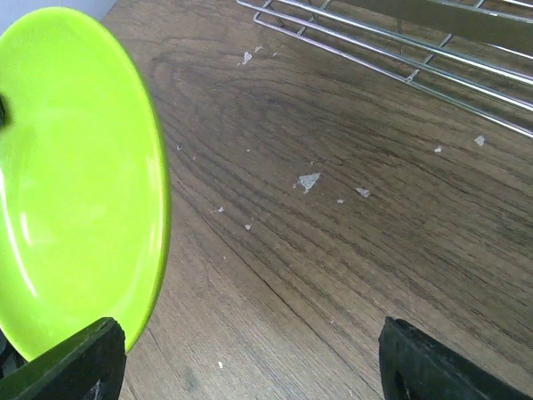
If you read the photo like a line of Hebrew text, does the dish rack @ <464, 53> come before or after the middle?
a. after b. before
b
On which side should I place a label so it sits over the lime plate @ <67, 187>, right or left?
a. right b. left
b
